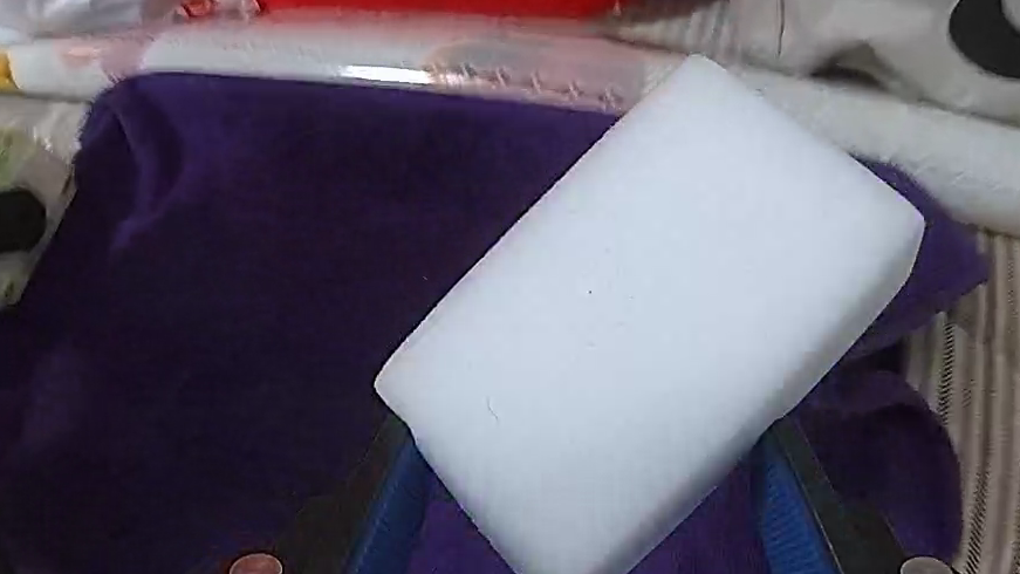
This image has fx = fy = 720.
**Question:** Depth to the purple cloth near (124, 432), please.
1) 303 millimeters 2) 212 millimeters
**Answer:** 2

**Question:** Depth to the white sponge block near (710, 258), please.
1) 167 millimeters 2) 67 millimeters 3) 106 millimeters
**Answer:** 3

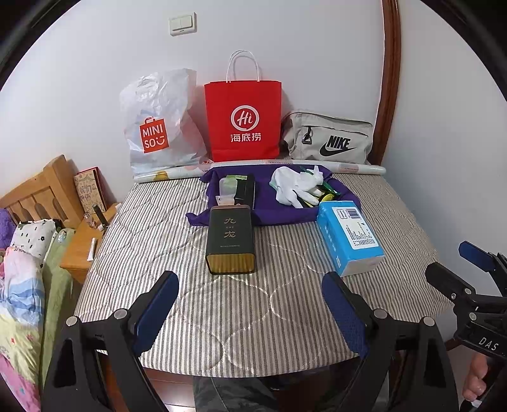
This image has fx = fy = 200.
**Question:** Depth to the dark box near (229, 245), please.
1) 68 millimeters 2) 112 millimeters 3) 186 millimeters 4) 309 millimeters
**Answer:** 4

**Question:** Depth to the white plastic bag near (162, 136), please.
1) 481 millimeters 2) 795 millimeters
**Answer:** 1

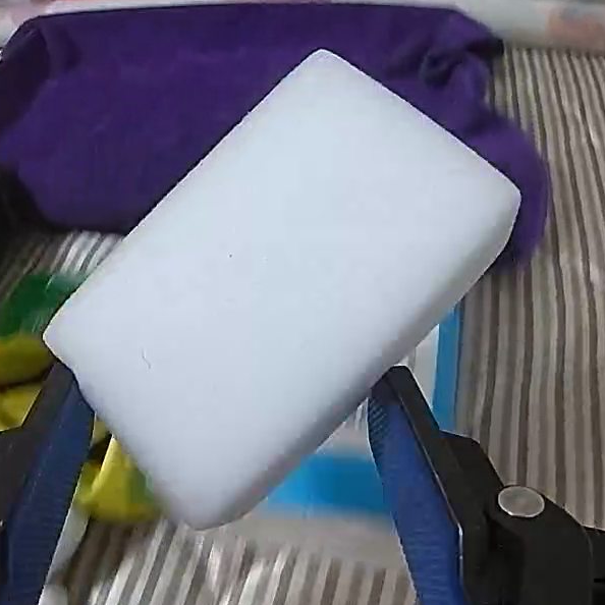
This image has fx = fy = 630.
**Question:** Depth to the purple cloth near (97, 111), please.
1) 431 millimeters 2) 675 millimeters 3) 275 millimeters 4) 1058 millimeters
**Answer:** 1

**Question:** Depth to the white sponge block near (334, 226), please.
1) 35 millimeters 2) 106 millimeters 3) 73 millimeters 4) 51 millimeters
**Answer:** 2

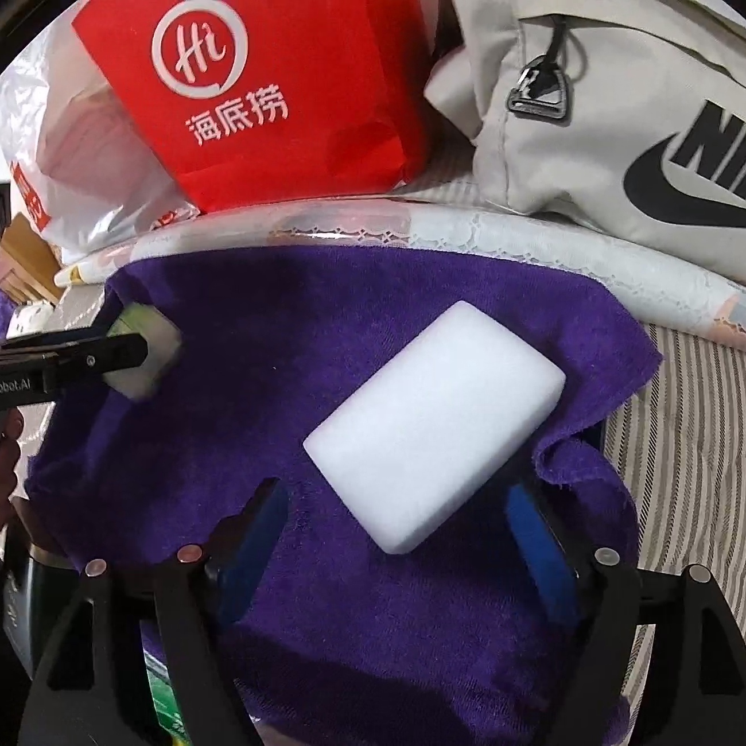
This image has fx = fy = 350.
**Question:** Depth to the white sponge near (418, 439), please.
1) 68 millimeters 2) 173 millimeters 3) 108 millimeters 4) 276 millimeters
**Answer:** 3

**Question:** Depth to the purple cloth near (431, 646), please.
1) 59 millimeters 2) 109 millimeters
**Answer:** 2

